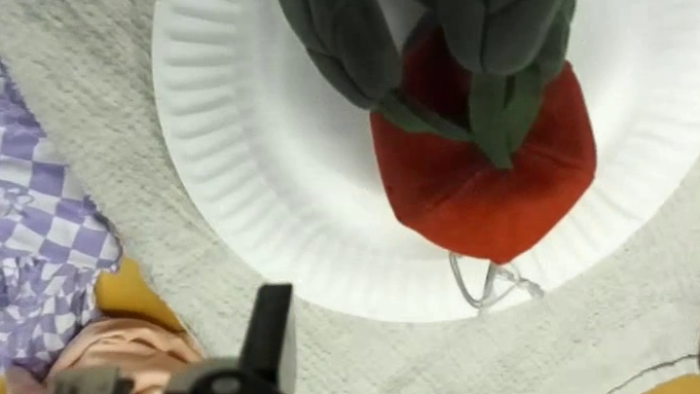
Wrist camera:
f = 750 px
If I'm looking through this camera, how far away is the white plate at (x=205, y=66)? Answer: 0.275 metres
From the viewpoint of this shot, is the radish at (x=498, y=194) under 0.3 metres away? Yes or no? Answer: Yes
